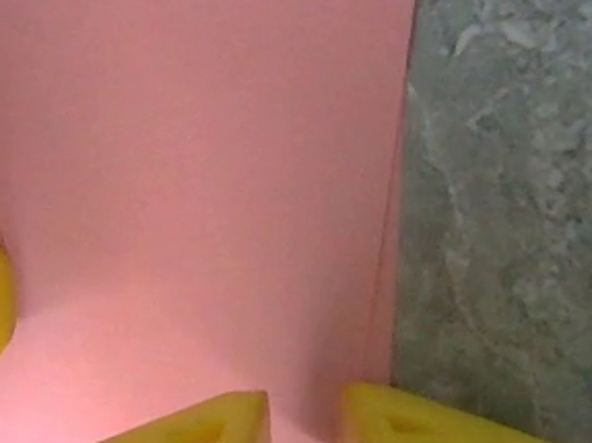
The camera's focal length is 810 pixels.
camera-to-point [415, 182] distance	3in.
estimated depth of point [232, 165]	4in.
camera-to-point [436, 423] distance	3in.
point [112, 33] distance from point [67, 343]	2in.
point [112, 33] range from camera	4in.
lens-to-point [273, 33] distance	3in.
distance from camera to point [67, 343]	5in.
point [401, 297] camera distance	3in.
